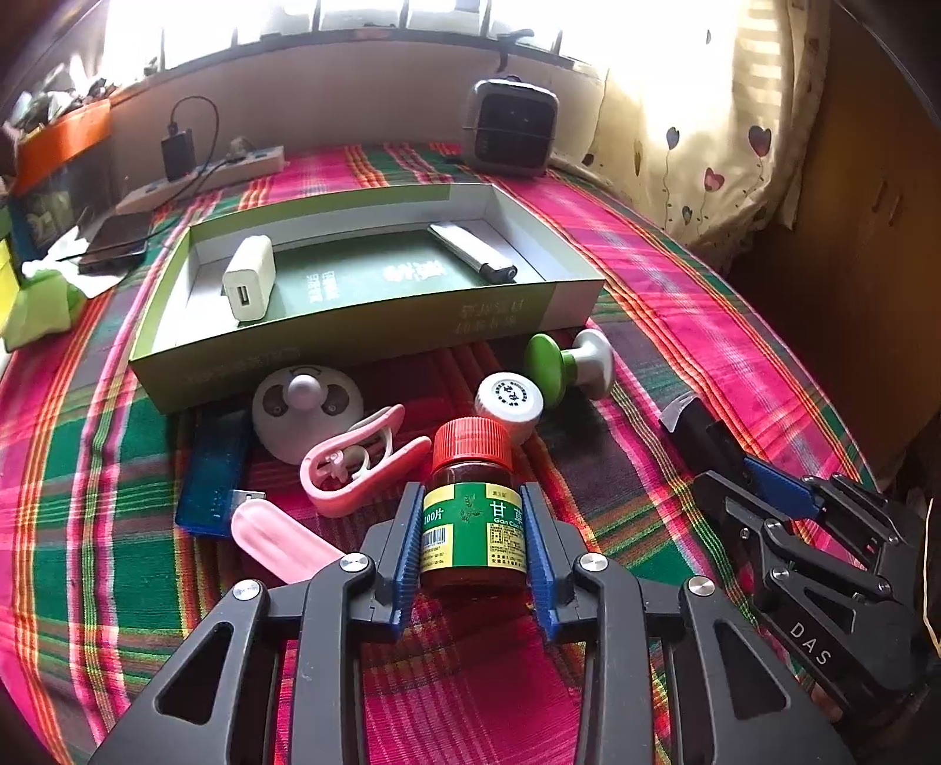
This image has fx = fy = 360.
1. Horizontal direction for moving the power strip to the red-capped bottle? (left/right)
right
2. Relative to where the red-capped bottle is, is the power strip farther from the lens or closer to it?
farther
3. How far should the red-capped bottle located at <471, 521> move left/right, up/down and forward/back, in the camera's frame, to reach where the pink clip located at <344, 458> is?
0.043 meters left, 0.013 meters up and 0.023 meters forward
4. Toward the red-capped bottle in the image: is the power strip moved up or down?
down
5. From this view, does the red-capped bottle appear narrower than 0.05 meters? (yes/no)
yes
